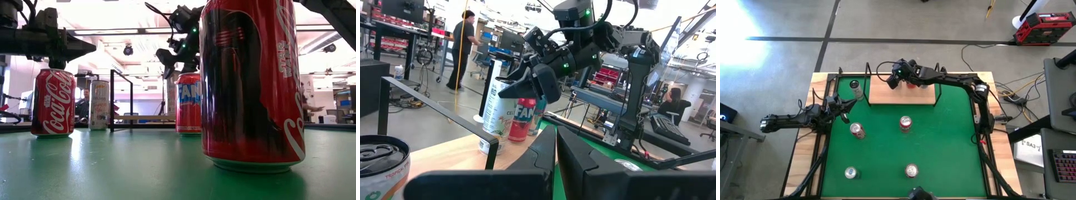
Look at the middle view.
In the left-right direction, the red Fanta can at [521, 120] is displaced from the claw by 0.052 metres left.
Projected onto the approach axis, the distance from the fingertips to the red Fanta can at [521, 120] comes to 0.282 metres.
